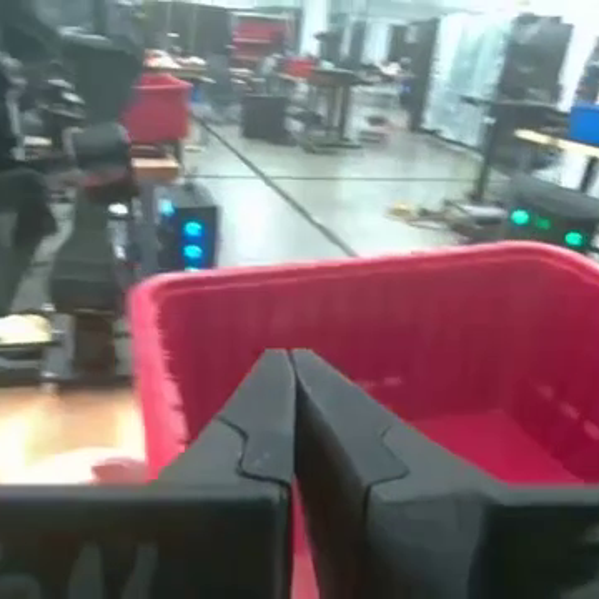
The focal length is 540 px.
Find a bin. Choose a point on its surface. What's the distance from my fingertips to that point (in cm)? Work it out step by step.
Where the fingertips would meet: at (290, 389), depth ≈ 10.9 cm
Bin: at (158, 110), depth ≈ 201.5 cm
Ahead = object depth − fingertip depth = 201.5 − 10.9 = 190.6 cm
Right of the fingertips ≈ -30.7 cm
Down from the fingertips ≈ -71.3 cm
Straight-line distance = √(ahead² + right² + down²) = √(190.6² + (-30.7)² + (-71.3)²) = 205.8 cm
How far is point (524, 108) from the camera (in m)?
3.680
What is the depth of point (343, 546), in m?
0.072
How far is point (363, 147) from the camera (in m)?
6.020
